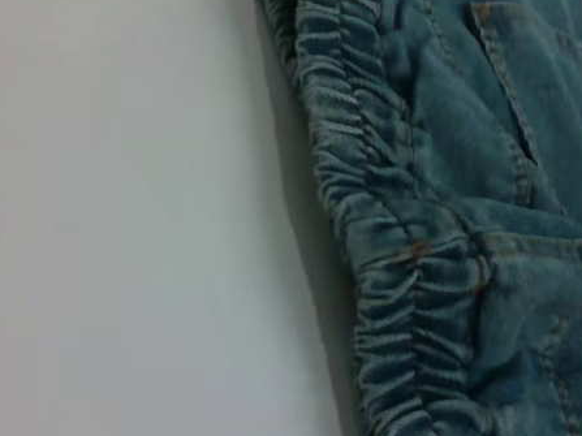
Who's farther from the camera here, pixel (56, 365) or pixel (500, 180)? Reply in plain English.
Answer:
It's pixel (500, 180).
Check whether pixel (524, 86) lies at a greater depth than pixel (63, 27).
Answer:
yes
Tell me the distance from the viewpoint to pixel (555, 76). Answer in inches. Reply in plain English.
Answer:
14.9 inches.
